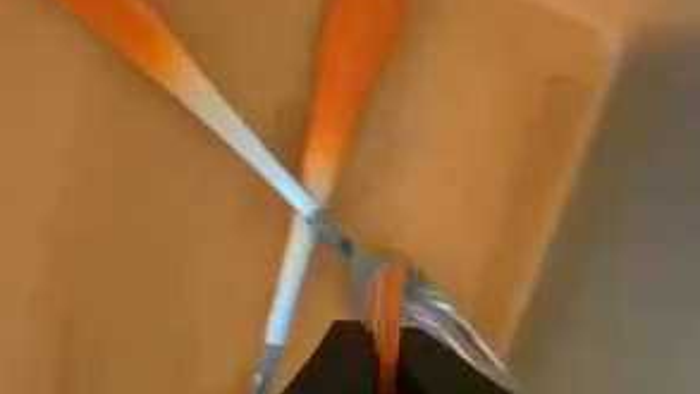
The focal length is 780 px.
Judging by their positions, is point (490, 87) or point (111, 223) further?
point (490, 87)

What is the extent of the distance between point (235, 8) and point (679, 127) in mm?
136

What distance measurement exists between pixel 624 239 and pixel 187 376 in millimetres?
132

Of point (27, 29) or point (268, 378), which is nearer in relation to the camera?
point (27, 29)

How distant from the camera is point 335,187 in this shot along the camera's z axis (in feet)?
0.659

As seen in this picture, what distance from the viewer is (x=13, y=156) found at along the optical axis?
0.165 meters

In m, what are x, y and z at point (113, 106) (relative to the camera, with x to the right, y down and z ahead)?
(-0.053, -0.020, 0.171)

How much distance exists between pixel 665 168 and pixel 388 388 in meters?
0.168

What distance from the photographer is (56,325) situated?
18.1 centimetres

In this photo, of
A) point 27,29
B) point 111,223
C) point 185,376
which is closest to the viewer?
point 27,29

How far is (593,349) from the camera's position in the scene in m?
0.232

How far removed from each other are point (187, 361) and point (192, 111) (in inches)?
2.61

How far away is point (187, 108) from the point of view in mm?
178

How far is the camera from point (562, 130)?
225mm

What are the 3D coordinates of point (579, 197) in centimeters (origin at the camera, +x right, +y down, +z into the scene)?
(6.8, 0.0, 23.4)

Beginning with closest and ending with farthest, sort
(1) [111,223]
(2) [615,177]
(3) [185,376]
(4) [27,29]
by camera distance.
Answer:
(4) [27,29] < (1) [111,223] < (3) [185,376] < (2) [615,177]

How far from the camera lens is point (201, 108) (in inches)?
7.01

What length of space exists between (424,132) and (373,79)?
0.022 m

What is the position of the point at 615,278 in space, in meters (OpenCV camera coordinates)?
(0.078, 0.024, 0.233)

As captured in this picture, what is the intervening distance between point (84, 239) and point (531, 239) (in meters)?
0.129

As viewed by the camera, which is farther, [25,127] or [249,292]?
[249,292]

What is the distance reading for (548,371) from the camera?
0.240 metres

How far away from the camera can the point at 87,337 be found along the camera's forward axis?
18.5cm
